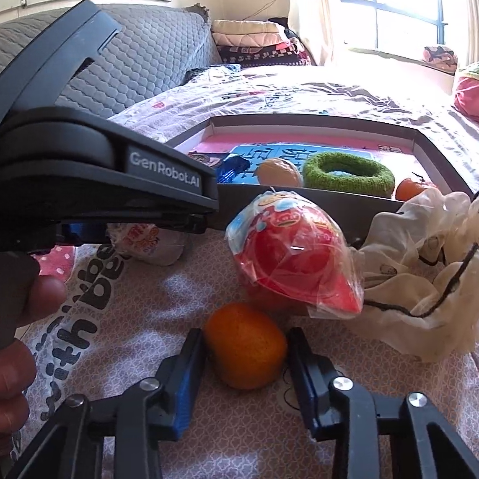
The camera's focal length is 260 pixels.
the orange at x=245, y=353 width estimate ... 3 cm
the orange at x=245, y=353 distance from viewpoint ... 10 cm
